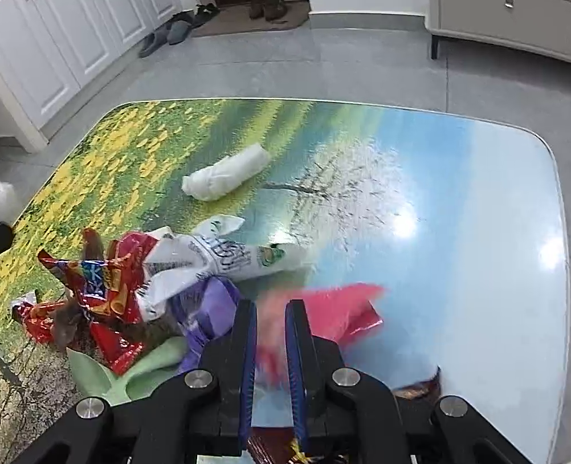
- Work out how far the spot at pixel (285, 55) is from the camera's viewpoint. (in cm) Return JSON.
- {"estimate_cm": 140.9}
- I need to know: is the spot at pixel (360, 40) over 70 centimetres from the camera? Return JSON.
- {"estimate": true}
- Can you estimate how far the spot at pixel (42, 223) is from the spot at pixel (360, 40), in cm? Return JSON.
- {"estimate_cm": 147.5}
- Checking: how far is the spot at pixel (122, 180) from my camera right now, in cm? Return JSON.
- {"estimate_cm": 34.5}
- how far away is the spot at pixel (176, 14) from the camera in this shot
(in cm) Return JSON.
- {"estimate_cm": 192.7}
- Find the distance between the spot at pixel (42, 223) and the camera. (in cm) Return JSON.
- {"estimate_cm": 33.9}
